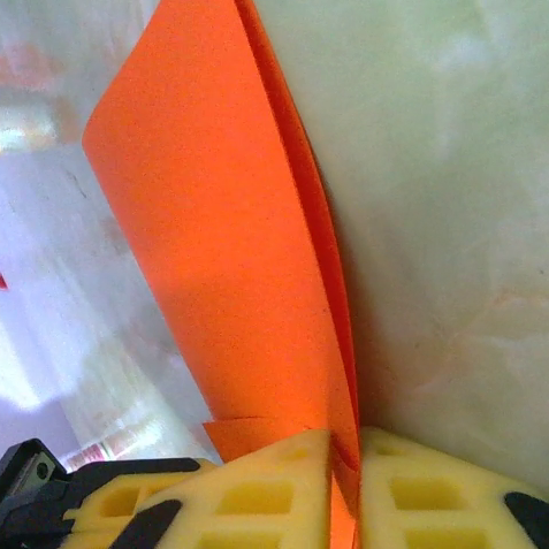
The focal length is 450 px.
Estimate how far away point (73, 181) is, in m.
0.188
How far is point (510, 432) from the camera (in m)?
0.067
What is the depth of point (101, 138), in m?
0.140
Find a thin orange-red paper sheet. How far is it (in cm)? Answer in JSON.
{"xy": [196, 143], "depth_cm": 10.0}
